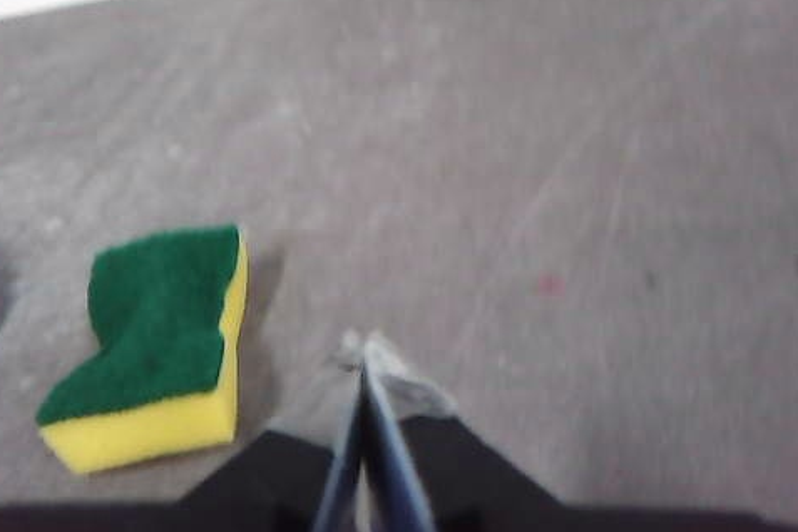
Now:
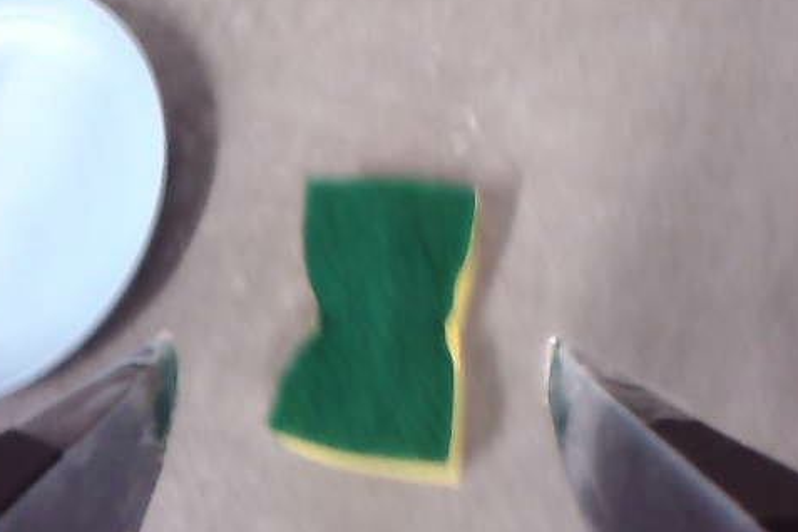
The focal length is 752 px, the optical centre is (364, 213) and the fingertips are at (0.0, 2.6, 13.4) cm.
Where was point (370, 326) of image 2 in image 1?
[144, 318]
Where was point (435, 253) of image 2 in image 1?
[204, 263]
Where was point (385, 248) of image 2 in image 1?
[161, 271]
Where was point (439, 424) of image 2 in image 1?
[206, 360]
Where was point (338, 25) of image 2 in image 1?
[135, 209]
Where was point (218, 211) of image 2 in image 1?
[12, 338]
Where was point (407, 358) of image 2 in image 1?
[177, 329]
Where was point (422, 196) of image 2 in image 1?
[193, 238]
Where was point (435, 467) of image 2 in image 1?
[201, 394]
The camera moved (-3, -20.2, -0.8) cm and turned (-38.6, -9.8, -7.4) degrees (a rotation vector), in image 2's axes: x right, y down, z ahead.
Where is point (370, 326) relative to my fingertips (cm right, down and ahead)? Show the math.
Match in image 1: (144, 318)
Lens distortion: small
With the camera's turn undone = (144, 318) rotated by (38.6, 9.8, 7.4) degrees = (283, -253)
Shift in y = -253 - 326 = -579 px
Pixels from centre = -253 - 213 = -466 px
Depth = (focal length × move down - pixels from centre × move ahead) / shift = (752 × (-20.2) - (-466) × (-0.8)) / (-579) = (-15190.4 - 372.8) / (-579) = -15563.2 / (-579) = 26.9 cm
Right of the camera = (x - centre x) × depth / focal length = (370 - 364) × 26.9 / 752 = 0.2 cm
Down from the camera = (y - centre y) × depth / focal length = (326 - 213) × 26.9 / 752 = 4.0 cm
Offset = (right, down, depth) - fingertips = (0.2, 4.0, 26.9) - (0.0, 2.6, 13.4) = (0.2, 1.4, 13.5) cm
Would the fingertips close on that exact spot? no
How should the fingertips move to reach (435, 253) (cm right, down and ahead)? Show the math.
Match in image 1: (204, 263)
Lens distortion: small
With the camera's turn undone = (204, 263) rotated by (38.6, 9.8, 7.4) degrees = (352, -322)
Shift in y = -322 - 253 = -575 px
Pixels from centre = -322 - 213 = -535 px
Depth = (focal length × move down - pixels from centre × move ahead) / shift = (752 × (-20.2) - (-535) × (-0.8)) / (-575) = (-15190.4 - 428) / (-575) = -15618.4 / (-575) = 27.2 cm
Right of the camera = (x - centre x) × depth / focal length = (435 - 364) × 27.2 / 752 = 2.6 cm
Down from the camera = (y - centre y) × depth / focal length = (253 - 213) × 27.2 / 752 = 1.4 cm
Offset = (right, down, depth) - fingertips = (2.6, 1.4, 27.2) - (0.0, 2.6, 13.4) = (2.6, -1.2, 13.8) cm
Would the fingertips close on that exact spot? no
